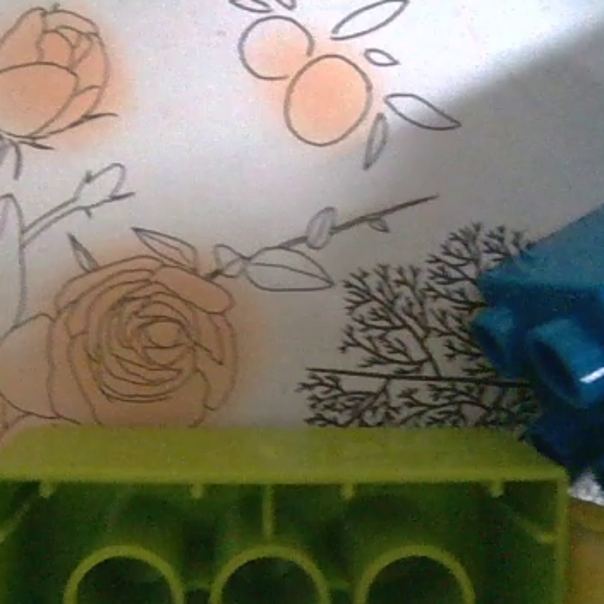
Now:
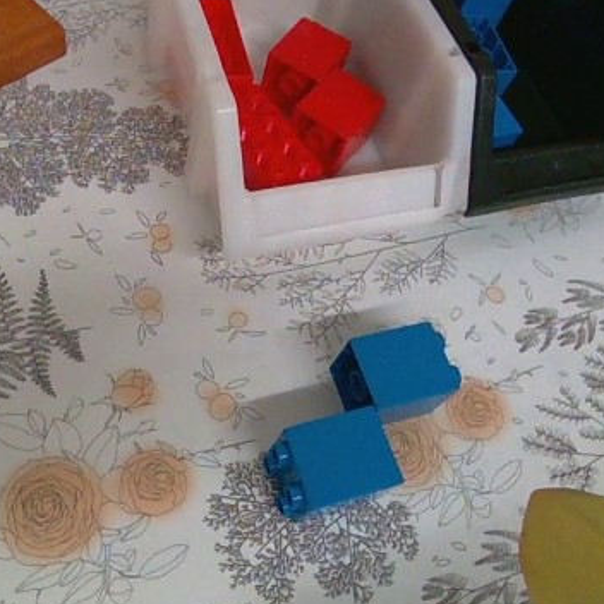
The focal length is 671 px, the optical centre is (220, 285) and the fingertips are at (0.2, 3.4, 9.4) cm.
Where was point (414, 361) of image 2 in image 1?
out of view
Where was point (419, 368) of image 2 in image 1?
out of view
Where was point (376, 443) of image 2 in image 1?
out of view
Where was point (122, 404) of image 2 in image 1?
[20, 125]
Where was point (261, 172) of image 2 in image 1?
out of view
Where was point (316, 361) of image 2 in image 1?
out of view
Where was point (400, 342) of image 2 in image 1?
out of view
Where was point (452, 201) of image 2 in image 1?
out of view
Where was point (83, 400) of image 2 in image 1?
out of view
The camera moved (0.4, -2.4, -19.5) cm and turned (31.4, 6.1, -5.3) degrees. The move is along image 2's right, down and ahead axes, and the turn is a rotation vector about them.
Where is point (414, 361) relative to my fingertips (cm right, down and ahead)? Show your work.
In image 1: out of view, so can't triangulate
Estimated depth ≈ 27.5 cm
Right of the camera = (x - centre x) · depth / focal length = (414 - 220) · 27.5 / 671 = 8.0 cm
Down from the camera = (y - centre y) · depth / focal length = (361 - 285) · 27.5 / 671 = 3.1 cm
Offset = (right, down, depth) - fingertips = (8.0, 3.1, 27.5) - (0.2, 3.4, 9.4) = (7.8, -0.3, 18.1) cm
Would closing now pinch that exact spot? no
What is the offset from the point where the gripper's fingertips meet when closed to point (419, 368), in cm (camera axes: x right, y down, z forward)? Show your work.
In image 1: out of view, so can't triangulate
Estimated depth ≈ 27.3 cm
Right of the camera = (x - centre x) · depth / focal length = (419 - 220) · 27.3 / 671 = 8.1 cm
Down from the camera = (y - centre y) · depth / focal length = (368 - 285) · 27.3 / 671 = 3.4 cm
Offset = (right, down, depth) - fingertips = (8.1, 3.4, 27.3) - (0.2, 3.4, 9.4) = (7.9, 0.0, 17.9) cm
Would closing now pinch that exact spot? no
